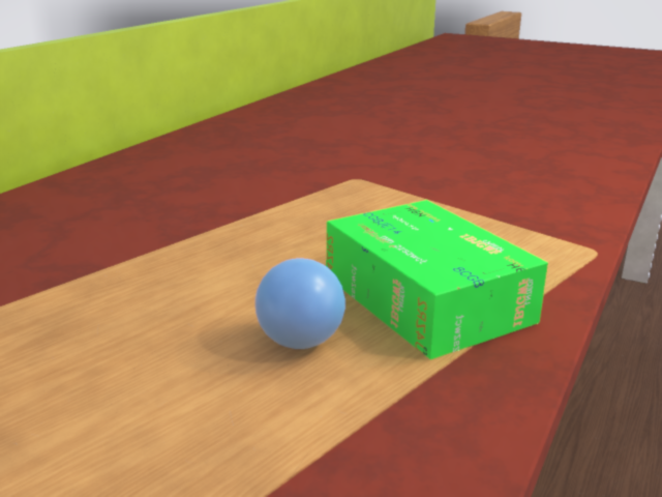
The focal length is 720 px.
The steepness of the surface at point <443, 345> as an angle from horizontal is 90 deg.
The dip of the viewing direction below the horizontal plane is 25 deg.
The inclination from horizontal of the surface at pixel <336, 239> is 90 deg.
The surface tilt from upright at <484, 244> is 90 deg.
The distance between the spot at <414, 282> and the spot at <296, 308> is 8.9 centimeters.
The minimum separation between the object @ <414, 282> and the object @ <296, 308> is 3.8 centimeters.
